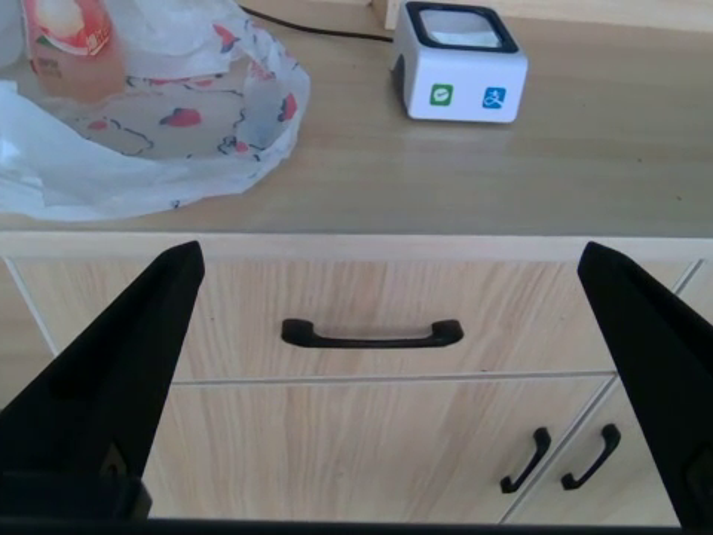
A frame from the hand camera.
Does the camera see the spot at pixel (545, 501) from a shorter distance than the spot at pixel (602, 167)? No.
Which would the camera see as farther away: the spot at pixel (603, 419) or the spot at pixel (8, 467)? spot at pixel (603, 419)
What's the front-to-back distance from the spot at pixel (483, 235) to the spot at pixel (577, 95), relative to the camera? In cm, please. 19.4
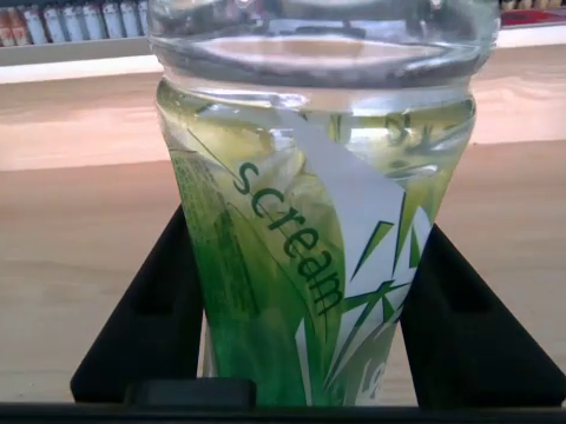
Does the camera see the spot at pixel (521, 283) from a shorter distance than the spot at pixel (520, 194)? Yes.
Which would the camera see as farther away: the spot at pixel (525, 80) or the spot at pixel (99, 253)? spot at pixel (525, 80)
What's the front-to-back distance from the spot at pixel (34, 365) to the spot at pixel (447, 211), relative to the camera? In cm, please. 13.8
